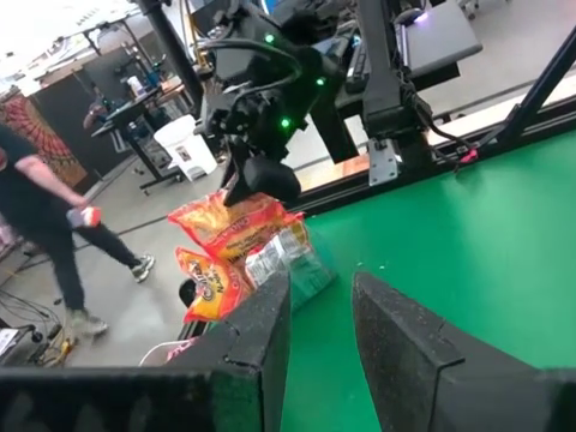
Quick one: depth of the spot at column 28, row 73? [m] Round it. Number only.
Answer: 4.9
Quick one: depth of the spot at column 447, row 223? [m] Round it. Number only.
Answer: 0.5
Quick one: depth of the spot at column 165, row 297? [m] Round it. Number only.
Answer: 2.5
Quick one: depth of the spot at column 573, row 328? [m] Round it. Number only.
Answer: 0.3
Quick one: depth of the spot at column 523, row 43? [m] Round it. Number only.
Answer: 3.0
Quick one: depth of the spot at column 485, row 31? [m] Round it. Number only.
Answer: 3.5
What's the straight distance from the spot at column 485, row 31 over to the spot at column 401, row 383? [m] Round it. Number only.
Answer: 4.3
